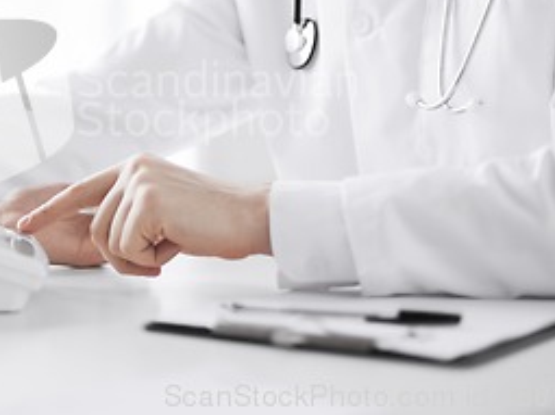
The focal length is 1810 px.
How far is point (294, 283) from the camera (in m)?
1.268
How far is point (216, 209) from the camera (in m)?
1.265
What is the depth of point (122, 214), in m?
1.273
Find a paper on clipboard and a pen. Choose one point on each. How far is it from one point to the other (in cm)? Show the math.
Paper on clipboard: pixel (379, 335), depth: about 100.1 cm
Pen: pixel (353, 313), depth: about 111.6 cm
Difference in the image plane: about 0.5 cm
Depth difference = 111.6 - 100.1 = 11.5 cm
Total distance = sqrt(difference in the image plane^2 + depth difference^2) = sqrt(0.5^2 + 11.5^2) = 11.5 cm
